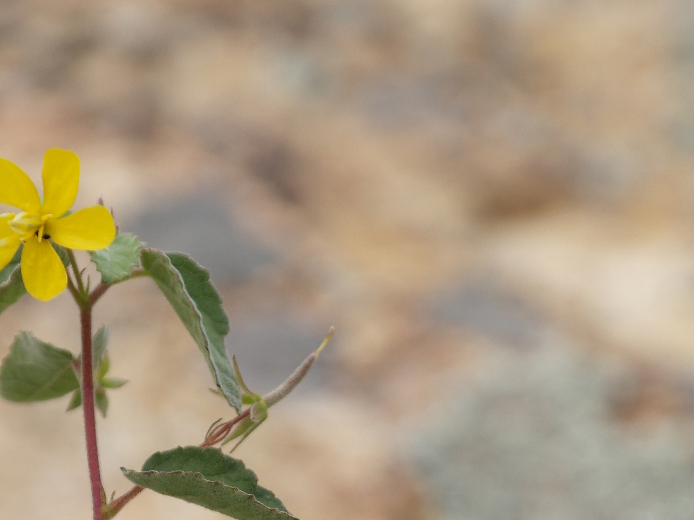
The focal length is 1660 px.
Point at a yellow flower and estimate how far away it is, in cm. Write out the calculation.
Pixel: (37, 221)
Opposite edges: (28, 292), (51, 148)
Span in the image = √((51 − 28)² + (292 − 148)²) = 146 px
Actual span ≈ 1.9 cm
Depth = focal length × actual span / span in the image = 1660 × 1.9 / 146 = 21.6 cm
